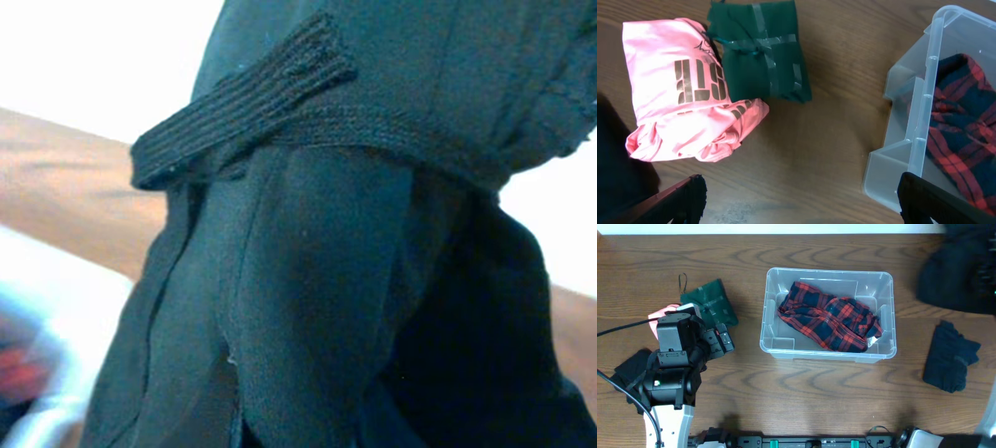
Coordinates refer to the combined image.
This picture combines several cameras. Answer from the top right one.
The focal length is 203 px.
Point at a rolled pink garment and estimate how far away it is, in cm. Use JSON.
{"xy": [678, 92], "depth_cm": 26.6}
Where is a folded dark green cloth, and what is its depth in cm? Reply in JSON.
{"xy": [762, 53], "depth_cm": 29.3}
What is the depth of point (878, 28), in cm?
39.7
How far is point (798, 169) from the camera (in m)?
0.309
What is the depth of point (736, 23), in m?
0.295
